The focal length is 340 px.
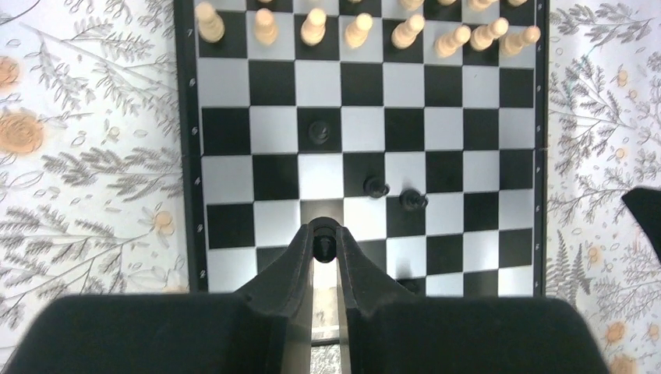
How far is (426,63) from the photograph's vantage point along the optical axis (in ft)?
0.811

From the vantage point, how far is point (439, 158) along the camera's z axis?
0.832ft

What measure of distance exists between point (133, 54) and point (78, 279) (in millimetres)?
159

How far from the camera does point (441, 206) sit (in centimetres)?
25.6

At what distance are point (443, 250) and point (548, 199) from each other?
117mm

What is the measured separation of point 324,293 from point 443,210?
0.360 ft

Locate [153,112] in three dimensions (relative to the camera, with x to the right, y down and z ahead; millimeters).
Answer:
(-124, -54, 231)

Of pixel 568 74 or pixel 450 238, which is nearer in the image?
pixel 450 238

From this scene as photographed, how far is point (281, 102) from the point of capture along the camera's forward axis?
0.230m

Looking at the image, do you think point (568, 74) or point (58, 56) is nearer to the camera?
point (58, 56)

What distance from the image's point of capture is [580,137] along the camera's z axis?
0.970 ft

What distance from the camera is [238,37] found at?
22.2cm

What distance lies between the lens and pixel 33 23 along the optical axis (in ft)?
0.704

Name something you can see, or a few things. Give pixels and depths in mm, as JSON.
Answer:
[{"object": "board", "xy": [442, 128], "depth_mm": 253}]

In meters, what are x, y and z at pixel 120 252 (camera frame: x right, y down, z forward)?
(-0.148, 0.043, 0.232)

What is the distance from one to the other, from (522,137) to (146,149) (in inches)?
11.16

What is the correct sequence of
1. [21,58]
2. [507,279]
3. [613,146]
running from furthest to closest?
[613,146]
[507,279]
[21,58]

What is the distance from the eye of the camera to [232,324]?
32 mm
